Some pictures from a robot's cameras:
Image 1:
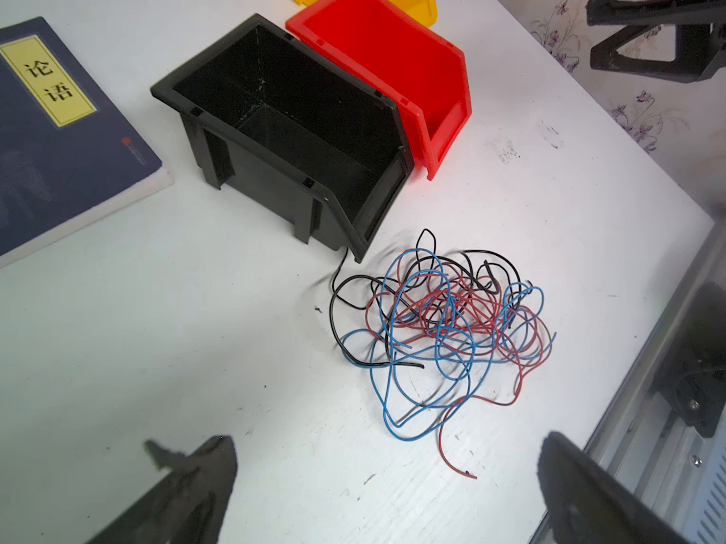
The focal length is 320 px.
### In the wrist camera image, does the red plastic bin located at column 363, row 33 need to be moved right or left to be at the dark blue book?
left

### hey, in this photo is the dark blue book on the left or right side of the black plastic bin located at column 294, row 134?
left

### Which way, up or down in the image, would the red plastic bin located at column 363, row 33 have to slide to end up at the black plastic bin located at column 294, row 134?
down

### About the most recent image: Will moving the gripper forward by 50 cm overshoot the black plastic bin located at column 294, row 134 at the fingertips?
yep

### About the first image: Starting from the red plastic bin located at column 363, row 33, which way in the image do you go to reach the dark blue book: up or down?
down

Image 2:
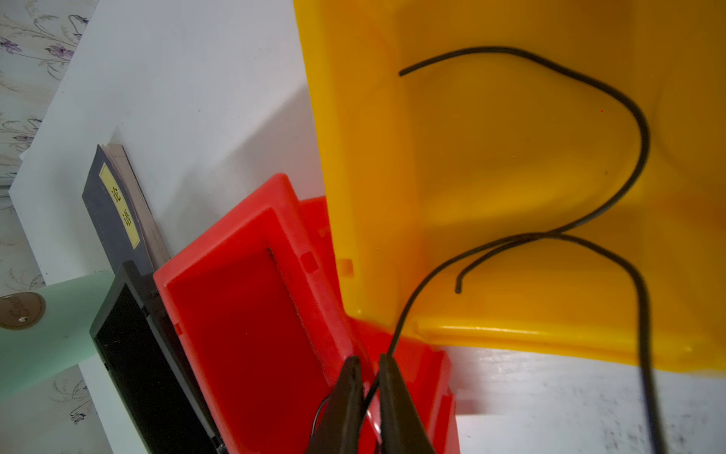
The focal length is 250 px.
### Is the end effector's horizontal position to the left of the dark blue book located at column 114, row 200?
nope

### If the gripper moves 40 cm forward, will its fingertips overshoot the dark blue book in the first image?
yep

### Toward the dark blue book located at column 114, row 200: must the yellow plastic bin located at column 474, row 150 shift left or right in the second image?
left

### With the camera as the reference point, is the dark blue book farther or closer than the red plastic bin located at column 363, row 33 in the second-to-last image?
closer

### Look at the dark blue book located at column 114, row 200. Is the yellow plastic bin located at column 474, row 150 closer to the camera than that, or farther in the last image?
closer

